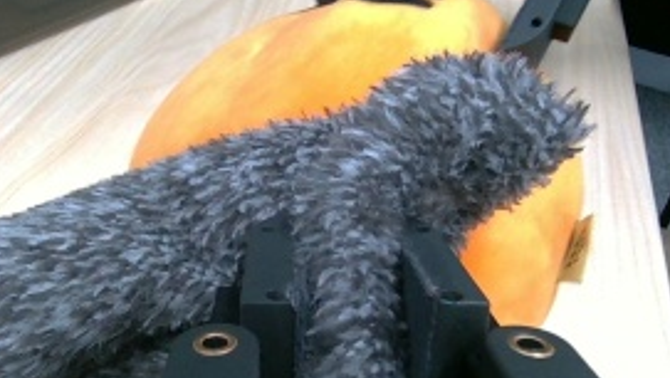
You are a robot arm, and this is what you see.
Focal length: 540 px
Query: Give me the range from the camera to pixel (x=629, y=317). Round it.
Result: The distance from the camera to pixel (x=629, y=317) is 21 cm.
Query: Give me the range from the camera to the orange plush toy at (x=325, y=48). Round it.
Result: The distance from the camera to the orange plush toy at (x=325, y=48) is 14 cm.
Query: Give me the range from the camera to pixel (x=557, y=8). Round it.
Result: The distance from the camera to pixel (x=557, y=8) is 16 cm.
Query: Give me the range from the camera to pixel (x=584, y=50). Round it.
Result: The distance from the camera to pixel (x=584, y=50) is 33 cm.
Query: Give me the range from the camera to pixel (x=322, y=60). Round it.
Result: The distance from the camera to pixel (x=322, y=60) is 14 cm.
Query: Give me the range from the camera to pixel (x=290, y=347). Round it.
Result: The distance from the camera to pixel (x=290, y=347) is 7 cm.
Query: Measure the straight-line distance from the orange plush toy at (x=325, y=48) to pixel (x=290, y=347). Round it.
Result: A straight line from the orange plush toy at (x=325, y=48) to pixel (x=290, y=347) would be 9 cm long.
